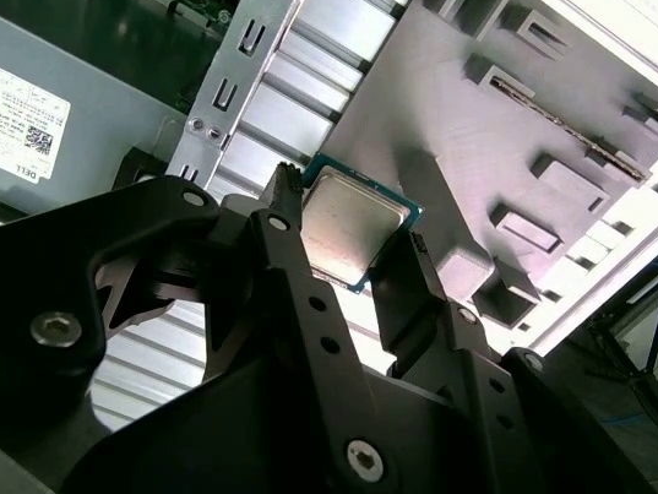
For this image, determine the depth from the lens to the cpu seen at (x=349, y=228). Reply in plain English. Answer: Close to 5.8 in.
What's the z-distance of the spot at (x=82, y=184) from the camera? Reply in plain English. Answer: Looks like 8.1 in.
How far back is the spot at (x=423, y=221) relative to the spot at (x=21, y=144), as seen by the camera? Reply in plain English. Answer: Something like 3.7 in.
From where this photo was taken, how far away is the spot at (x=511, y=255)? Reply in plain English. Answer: Around 16.0 in.
